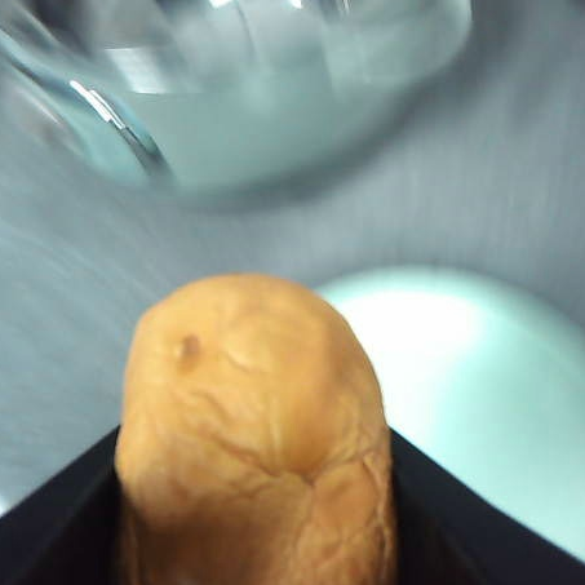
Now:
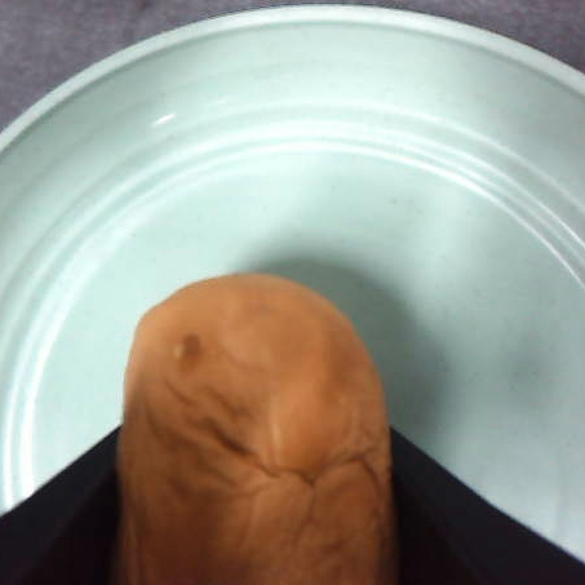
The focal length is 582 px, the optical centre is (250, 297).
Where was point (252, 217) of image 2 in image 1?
[428, 358]
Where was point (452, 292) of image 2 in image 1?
[510, 421]
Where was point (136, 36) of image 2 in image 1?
[391, 257]
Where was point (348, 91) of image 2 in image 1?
[489, 322]
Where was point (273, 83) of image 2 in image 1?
[457, 307]
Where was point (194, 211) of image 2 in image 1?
[402, 346]
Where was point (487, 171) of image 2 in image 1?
[539, 375]
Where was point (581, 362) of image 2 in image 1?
[558, 469]
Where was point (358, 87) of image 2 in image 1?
[494, 322]
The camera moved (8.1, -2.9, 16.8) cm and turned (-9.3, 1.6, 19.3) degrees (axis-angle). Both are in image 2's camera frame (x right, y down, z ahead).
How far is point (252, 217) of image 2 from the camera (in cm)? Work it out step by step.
In image 1: (428, 358)
Lens distortion: small
Without the rotation = (428, 358) rotated by (9.3, -1.6, -19.3) degrees = (406, 206)
Disparity in x = 406 - 252 = 154 px
Pixels from centre = 406 - 250 = 156 px
Depth = (focal length · move right - pixels from centre · move ahead) / disparity = (582 · 8.1 - 156 · 16.8) / 154 = (4714.2 - 2620.8) / 154 = 2093.4 / 154 = 13.6 cm
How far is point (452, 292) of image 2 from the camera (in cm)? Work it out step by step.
In image 1: (510, 421)
Lens distortion: small
Without the rotation = (510, 421) rotated by (9.3, -1.6, -19.3) degrees = (499, 238)
Disparity in y = 238 - 292 = -54 px
Pixels from centre = 238 - 297 = -59 px
Depth = (focal length · move down - pixels from centre · move ahead) / disparity = (582 · (-2.9) - (-59) · 16.8) / (-54) = (-1687.8 - (-991.2)) / (-54) = -696.6 / (-54) = 12.9 cm
